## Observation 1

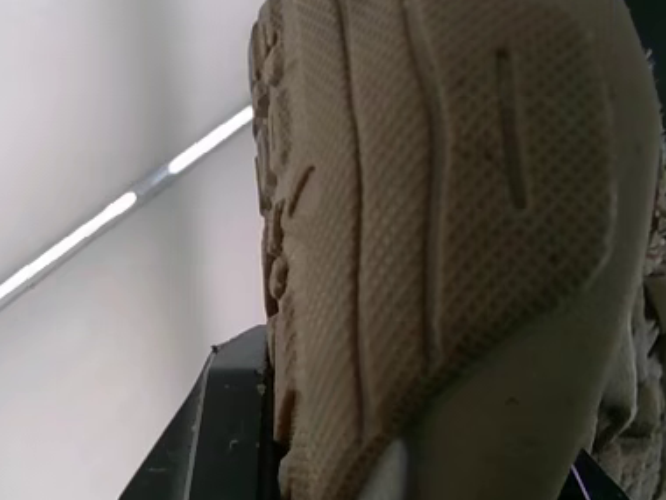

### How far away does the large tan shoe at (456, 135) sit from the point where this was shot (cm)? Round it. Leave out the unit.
6

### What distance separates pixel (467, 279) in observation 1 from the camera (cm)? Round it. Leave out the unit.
6

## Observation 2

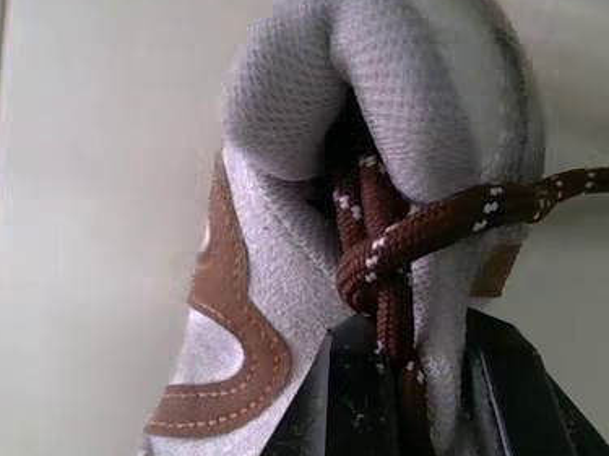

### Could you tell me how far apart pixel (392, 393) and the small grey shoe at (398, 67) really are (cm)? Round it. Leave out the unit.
4

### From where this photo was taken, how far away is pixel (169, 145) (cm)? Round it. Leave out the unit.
14

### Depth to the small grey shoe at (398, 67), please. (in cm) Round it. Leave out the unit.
7

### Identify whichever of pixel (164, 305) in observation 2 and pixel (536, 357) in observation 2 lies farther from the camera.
pixel (164, 305) in observation 2

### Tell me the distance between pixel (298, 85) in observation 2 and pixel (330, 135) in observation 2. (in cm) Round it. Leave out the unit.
1

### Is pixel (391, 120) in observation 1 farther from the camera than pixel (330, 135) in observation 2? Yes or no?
No

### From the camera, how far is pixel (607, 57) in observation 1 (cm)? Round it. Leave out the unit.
6

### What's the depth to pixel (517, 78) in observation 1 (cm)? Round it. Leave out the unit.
6

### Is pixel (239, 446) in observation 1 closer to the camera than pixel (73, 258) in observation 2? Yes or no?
Yes

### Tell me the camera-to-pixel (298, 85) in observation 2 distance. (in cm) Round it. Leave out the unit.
8

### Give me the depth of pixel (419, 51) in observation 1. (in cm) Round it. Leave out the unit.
6

